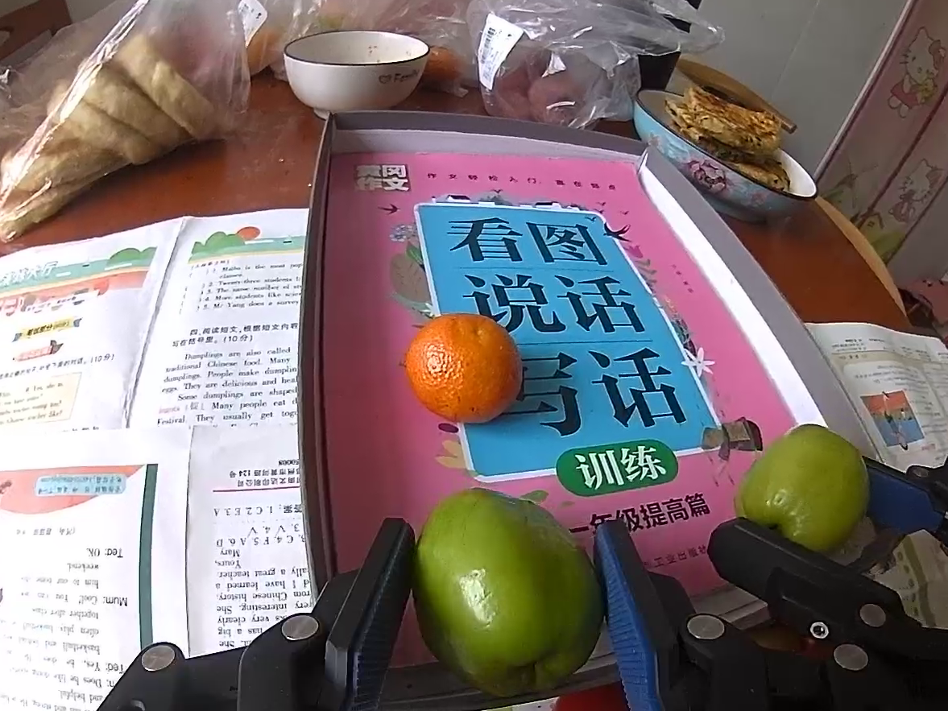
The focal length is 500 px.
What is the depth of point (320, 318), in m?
0.191
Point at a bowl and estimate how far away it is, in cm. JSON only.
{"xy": [333, 69], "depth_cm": 26.7}
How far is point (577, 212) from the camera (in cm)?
28.6
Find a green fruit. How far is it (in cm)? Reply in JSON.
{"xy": [502, 582], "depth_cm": 9.5}
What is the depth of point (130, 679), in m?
0.055
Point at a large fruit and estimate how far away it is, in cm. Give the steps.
Location: (462, 364)
Edges: (405, 367), (522, 367)
Span in the image = 522 − 405 = 117 px
Real span ≈ 3.9 cm
Distance from the camera = focal length × real span ÷ span in the image = 500 × 3.9 ÷ 117 = 16.7 cm
